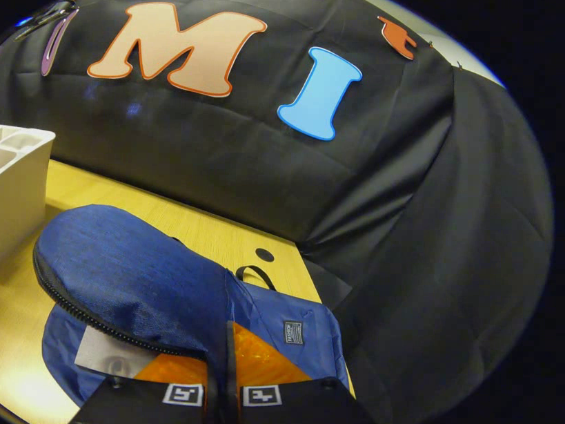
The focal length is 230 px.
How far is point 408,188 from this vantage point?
0.710 m

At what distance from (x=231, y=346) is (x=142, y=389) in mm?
59

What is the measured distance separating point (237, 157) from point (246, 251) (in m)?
0.268

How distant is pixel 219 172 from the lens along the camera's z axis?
21.61 inches

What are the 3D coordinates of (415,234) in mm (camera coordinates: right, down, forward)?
(498, 75, 705)

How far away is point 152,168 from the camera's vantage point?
1.643 feet

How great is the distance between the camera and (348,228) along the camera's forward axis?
72.9 cm

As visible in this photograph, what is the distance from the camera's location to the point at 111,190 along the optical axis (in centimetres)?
44.1

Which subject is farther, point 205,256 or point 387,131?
point 387,131

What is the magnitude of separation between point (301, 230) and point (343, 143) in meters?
0.322

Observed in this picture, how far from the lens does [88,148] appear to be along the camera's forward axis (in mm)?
415

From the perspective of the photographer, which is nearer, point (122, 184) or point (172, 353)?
point (172, 353)

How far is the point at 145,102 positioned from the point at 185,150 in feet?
0.598

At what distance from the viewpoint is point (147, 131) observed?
1.470 feet

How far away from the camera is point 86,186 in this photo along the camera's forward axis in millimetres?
396

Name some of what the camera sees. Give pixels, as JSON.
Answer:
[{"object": "book", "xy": [107, 354]}, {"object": "schoolbag", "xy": [141, 286]}]

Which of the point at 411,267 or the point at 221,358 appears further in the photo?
the point at 411,267

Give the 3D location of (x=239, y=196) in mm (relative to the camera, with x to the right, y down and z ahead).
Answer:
(-116, -48, 595)
